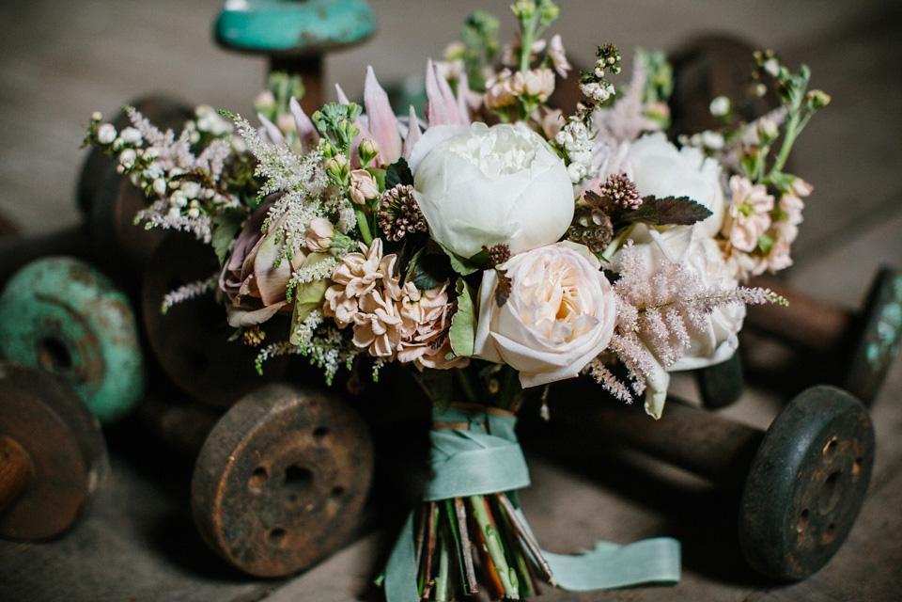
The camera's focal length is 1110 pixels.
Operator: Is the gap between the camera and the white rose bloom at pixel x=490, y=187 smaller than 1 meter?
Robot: yep
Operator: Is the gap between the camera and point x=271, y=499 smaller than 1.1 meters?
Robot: yep
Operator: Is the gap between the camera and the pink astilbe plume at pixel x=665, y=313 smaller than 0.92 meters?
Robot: yep
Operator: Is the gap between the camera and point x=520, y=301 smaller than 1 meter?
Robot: yep
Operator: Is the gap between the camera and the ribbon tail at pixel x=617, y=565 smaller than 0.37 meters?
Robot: nope
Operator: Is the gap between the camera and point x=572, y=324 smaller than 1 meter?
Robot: yep
